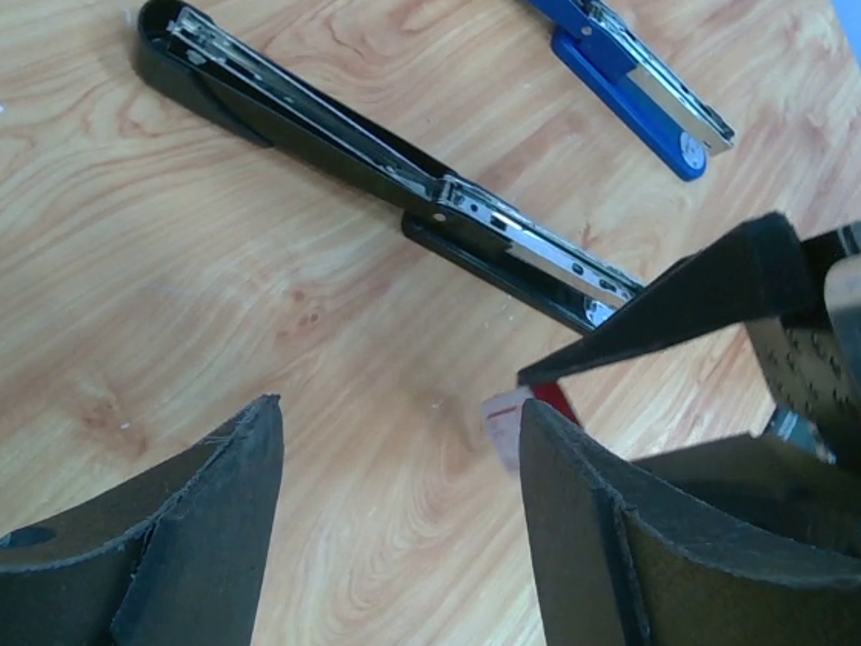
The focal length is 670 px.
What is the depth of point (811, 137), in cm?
59.5
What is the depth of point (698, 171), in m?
0.466
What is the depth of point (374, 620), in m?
0.284
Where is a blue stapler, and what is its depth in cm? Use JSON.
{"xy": [680, 128], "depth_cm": 46.0}
